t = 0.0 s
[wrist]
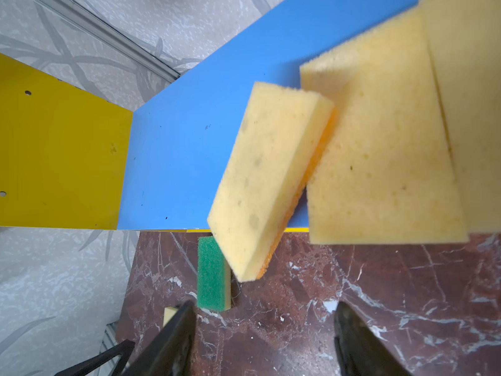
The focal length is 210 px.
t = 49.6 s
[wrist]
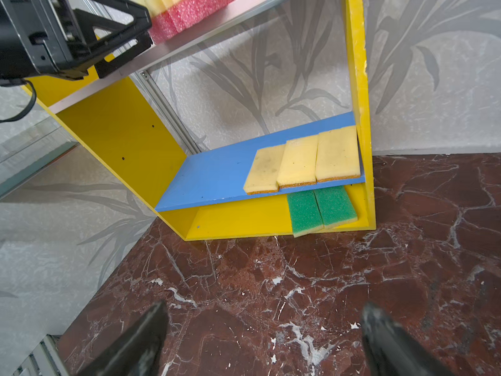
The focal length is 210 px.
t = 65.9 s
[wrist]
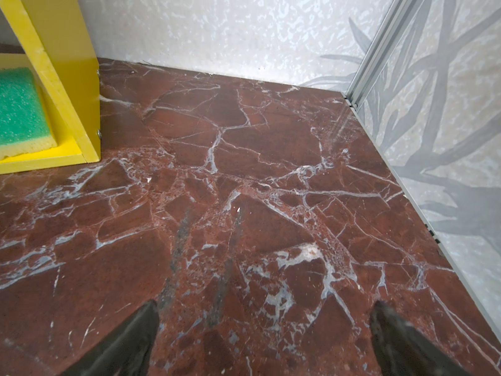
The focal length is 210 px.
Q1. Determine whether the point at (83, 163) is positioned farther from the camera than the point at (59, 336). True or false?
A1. true

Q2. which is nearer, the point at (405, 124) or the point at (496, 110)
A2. the point at (496, 110)

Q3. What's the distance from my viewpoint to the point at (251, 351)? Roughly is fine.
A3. 161 millimetres

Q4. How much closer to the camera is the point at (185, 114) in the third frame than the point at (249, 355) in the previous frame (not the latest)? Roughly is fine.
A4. 56 millimetres

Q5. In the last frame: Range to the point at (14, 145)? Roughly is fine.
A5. 205 millimetres

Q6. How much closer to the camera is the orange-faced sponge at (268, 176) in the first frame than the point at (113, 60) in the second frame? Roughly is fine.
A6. 152 millimetres

